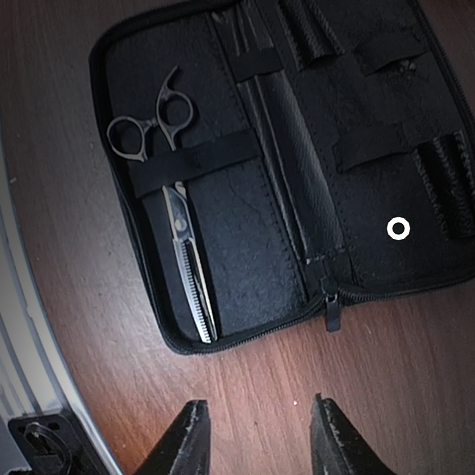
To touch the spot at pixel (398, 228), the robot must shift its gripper 7.7 centimetres to the right, 2.1 centimetres up and 9.8 centimetres forward.
